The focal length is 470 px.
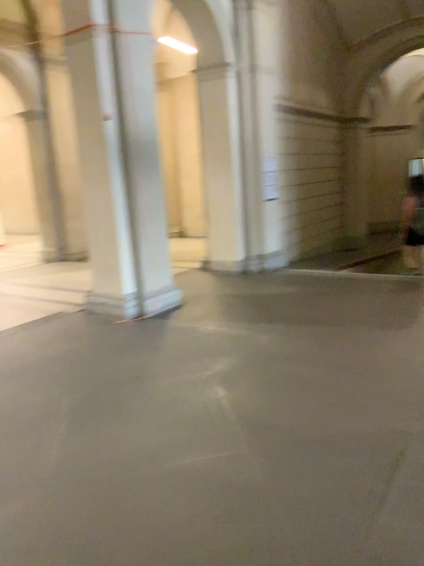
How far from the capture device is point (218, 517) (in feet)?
7.24

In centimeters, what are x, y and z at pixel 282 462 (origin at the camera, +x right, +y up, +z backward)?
(40, -102, -259)

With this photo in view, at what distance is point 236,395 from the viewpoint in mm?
3432

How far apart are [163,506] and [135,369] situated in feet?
5.95

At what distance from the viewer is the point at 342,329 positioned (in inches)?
184

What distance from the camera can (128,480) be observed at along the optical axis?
2537 mm

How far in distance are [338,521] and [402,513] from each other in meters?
0.30

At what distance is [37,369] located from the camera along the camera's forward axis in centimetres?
422

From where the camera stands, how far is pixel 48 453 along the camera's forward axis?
286cm

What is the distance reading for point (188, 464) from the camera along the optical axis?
2637 millimetres

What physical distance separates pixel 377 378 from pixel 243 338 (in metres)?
1.43

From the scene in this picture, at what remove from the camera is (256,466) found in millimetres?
2572

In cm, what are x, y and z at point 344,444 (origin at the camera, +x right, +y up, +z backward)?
(77, -97, -271)

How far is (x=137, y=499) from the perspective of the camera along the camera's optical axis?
7.79ft

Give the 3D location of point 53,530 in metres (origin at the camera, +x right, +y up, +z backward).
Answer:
(-0.74, -1.19, -2.20)

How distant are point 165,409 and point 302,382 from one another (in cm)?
106
